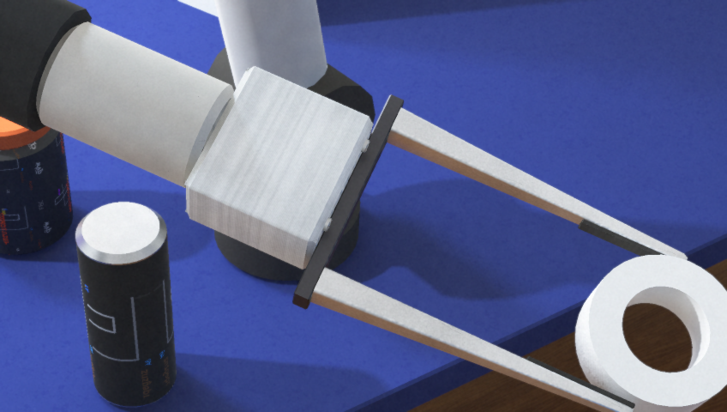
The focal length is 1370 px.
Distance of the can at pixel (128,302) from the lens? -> I'd estimate 807mm.
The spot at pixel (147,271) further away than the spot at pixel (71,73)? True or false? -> True.
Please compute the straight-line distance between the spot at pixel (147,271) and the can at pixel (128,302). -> Roughly 24mm in a straight line.
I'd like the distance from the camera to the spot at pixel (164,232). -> The camera is 805mm from the spot at pixel (164,232).
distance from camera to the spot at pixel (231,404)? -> Around 879mm.
